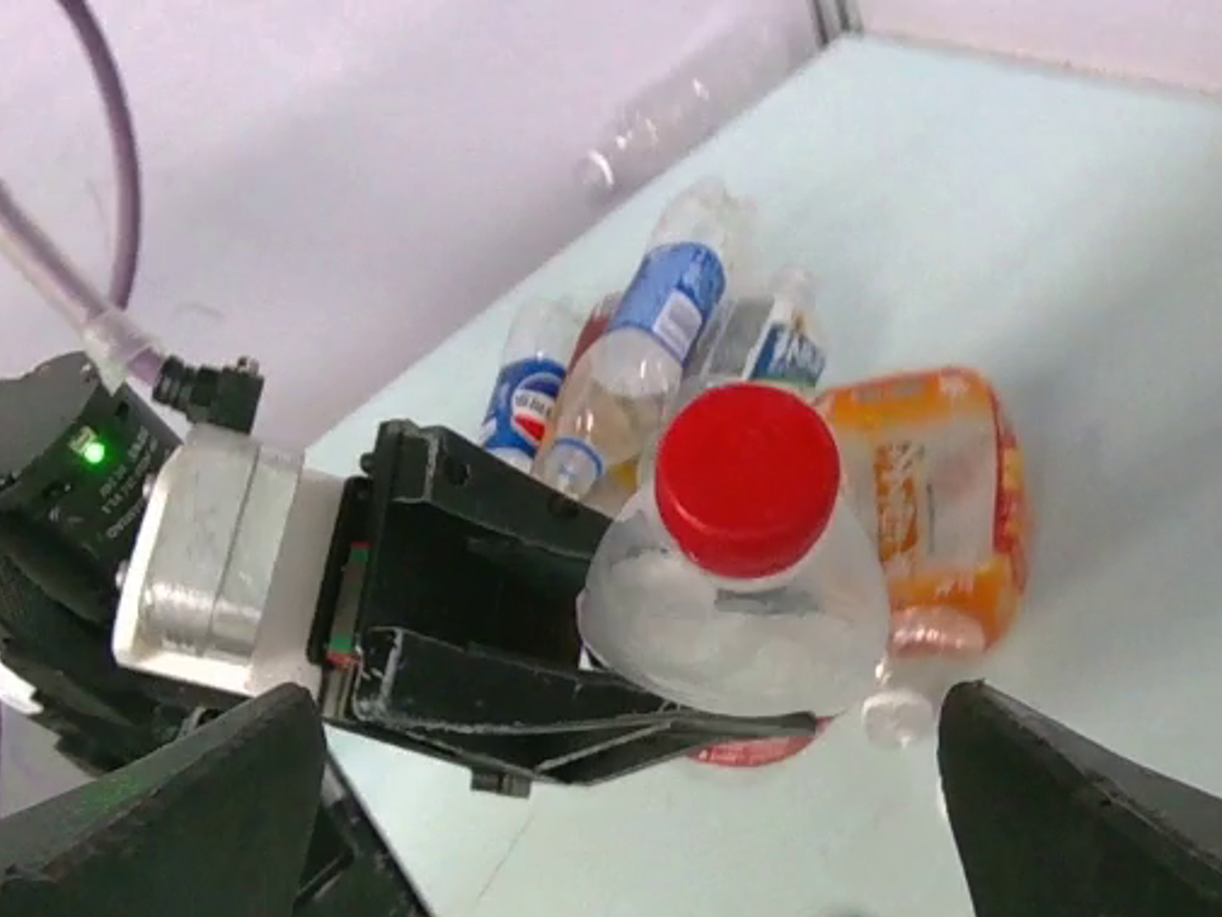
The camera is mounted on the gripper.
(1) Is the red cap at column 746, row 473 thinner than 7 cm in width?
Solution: yes
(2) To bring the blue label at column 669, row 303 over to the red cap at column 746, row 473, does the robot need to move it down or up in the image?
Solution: down
